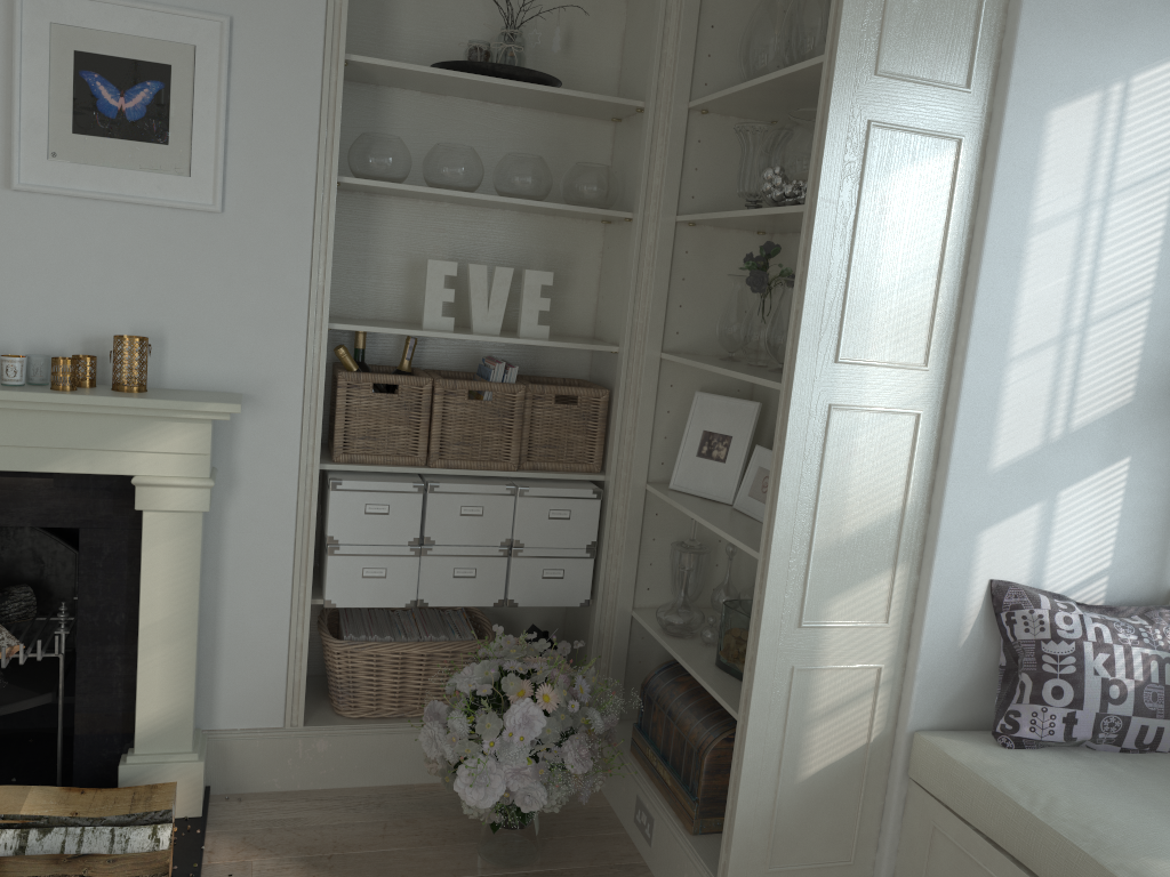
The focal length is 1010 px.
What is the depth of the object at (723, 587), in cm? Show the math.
Edges: (735, 545), (712, 622)
Real span ≈ 24.3 cm
Span in pixels = √((735 - 712)² + (622 - 545)²) = 80 px
Depth = focal length · real span / span in pixels = 1010 · 24.3 / 80 = 306.8 cm
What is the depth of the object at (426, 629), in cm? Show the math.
Edges: (418, 607), (427, 703)
Real span ≈ 30.9 cm
Span in pixels = √((427 - 418)² + (703 - 607)²) = 96 px
Depth = focal length · real span / span in pixels = 1010 · 30.9 / 96 = 325.1 cm
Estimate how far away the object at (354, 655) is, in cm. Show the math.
Edges: (348, 609), (343, 714)
Real span ≈ 33.3 cm
Span in pixels = √((348 - 343)² + (714 - 609)²) = 105 px
Depth = focal length · real span / span in pixels = 1010 · 33.3 / 105 = 320.3 cm
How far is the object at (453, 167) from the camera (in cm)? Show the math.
Edges: (422, 167), (483, 167)
Real span ≈ 18.2 cm
Span in pixels = 483 - 422 = 61 px
Depth = focal length · real span / span in pixels = 1010 · 18.2 / 61 = 301.3 cm
